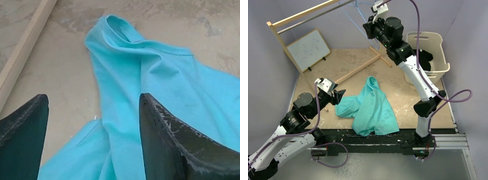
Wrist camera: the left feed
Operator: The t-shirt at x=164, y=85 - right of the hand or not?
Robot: Yes
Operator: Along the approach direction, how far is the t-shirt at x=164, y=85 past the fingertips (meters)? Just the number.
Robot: 0.167
